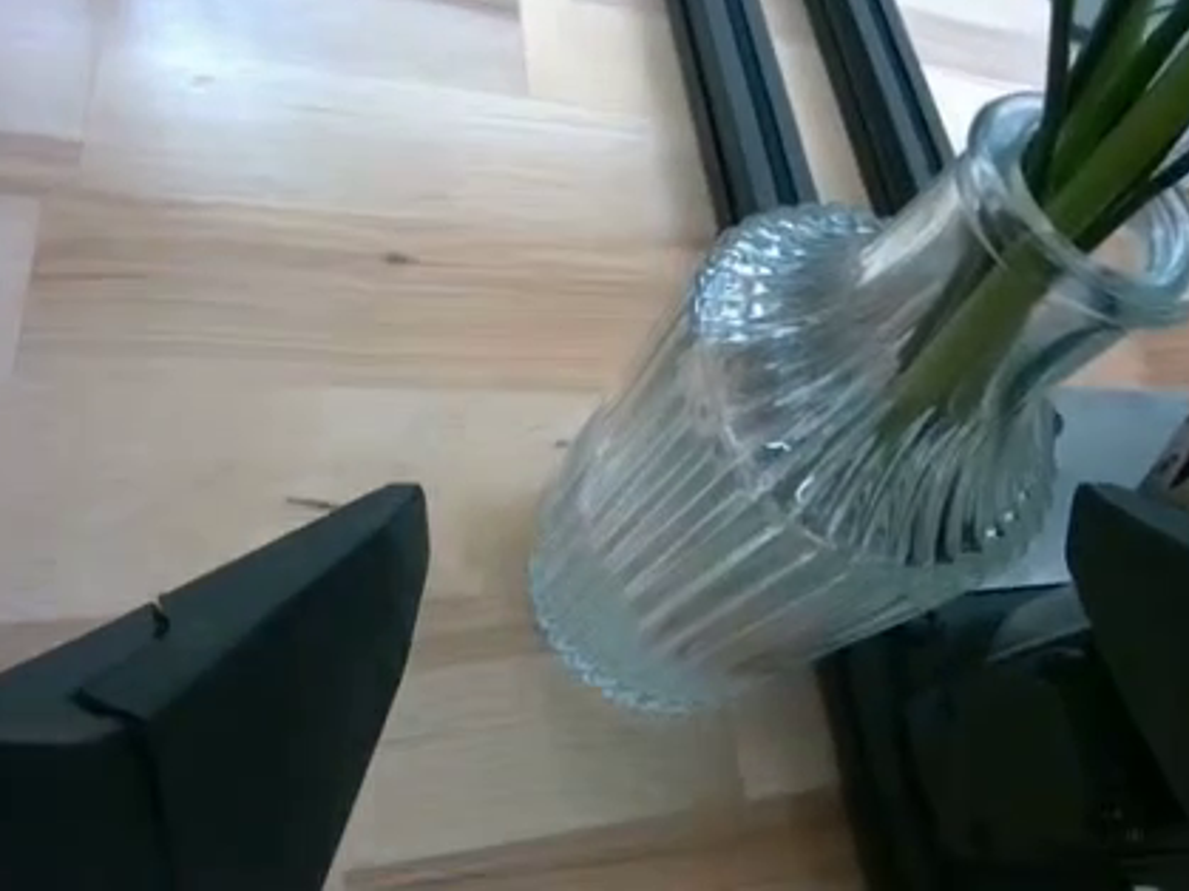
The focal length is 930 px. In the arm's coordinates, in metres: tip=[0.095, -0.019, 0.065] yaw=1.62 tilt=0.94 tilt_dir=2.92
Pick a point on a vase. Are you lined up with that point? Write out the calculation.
Vase: at (778, 509)
Spot straight below the gripper: (619, 651)
Error right in the image: about 0.004 m
Error up in the image: about 0.006 m
Image right, in the arm's axes = (cos(yaw), sin(yaw)) = (cos(1.62), sin(1.62)) = (-0.049, 0.999)
Image up, in the arm's axes = (-sin(yaw), cos(yaw)) = (-0.999, -0.049)
Move = error right * image right + error up * image up = 0.004 * (-0.049, 0.999) + 0.006 * (-0.999, -0.049) = (-0.006, 0.004) m
Goal = tip + move = (0.095, -0.019) + (-0.006, 0.004) = (0.089, -0.015) m
Distance to move = sqrt((-0.006)^2 + 0.004^2) = 0.007 m
Lined up (within 0.02 m)? 0.007 < 0.02, so yes
